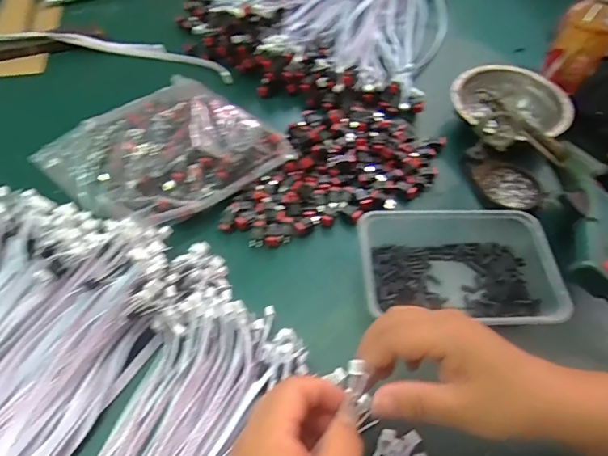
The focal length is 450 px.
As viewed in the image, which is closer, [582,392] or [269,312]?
[582,392]

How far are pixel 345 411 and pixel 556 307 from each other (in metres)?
0.20

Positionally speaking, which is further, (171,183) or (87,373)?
(171,183)

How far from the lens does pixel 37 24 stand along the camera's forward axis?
647 millimetres

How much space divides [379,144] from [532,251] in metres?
0.19

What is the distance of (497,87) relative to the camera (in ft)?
1.70

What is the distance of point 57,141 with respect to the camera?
0.47 metres

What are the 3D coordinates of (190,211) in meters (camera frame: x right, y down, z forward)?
(-0.109, -0.016, 0.433)

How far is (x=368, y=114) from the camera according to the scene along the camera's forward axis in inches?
20.57

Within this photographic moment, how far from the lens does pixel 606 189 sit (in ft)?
1.34

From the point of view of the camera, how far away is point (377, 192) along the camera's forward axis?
18.34 inches

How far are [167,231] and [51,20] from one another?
0.46m

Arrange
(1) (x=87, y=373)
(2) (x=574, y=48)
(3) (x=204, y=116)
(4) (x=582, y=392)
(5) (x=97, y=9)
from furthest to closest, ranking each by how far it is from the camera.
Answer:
(5) (x=97, y=9) → (2) (x=574, y=48) → (3) (x=204, y=116) → (1) (x=87, y=373) → (4) (x=582, y=392)

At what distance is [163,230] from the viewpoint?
1.344 ft

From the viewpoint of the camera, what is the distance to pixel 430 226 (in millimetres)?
428

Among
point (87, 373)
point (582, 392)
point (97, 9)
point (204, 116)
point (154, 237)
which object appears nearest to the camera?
point (582, 392)

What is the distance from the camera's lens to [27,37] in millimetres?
591

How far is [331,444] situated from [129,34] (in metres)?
0.66

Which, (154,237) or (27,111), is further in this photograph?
(27,111)

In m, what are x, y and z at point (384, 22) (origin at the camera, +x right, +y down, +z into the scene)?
(0.107, -0.273, 0.597)

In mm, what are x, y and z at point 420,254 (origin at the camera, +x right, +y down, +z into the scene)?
(111, 25, 427)

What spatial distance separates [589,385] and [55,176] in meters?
0.48

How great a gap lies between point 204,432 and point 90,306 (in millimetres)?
132
